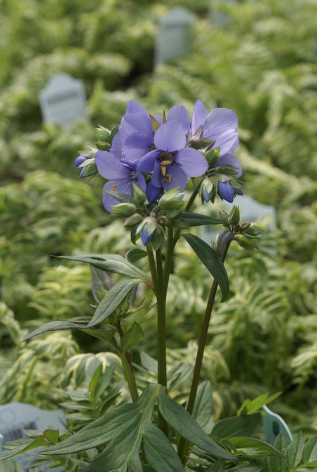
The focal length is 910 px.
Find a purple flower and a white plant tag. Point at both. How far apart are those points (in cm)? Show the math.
Purple flower: at (171, 160), depth ≈ 32.5 cm
White plant tag: at (63, 100), depth ≈ 73.4 cm
Offset in the image plane ≈ 11.6 cm
Depth offset = 73.4 − 32.5 = 40.9 cm
Straight-line distance = √(offset in the image plane² + depth offset²) = √(11.6² + 40.9²) = 42.5 cm
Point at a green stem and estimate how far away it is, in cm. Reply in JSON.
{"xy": [198, 360], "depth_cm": 35.2}
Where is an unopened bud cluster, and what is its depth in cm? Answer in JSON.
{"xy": [150, 215], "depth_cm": 31.8}
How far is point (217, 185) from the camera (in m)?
0.326
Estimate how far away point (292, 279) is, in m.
0.547
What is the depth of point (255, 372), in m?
0.529
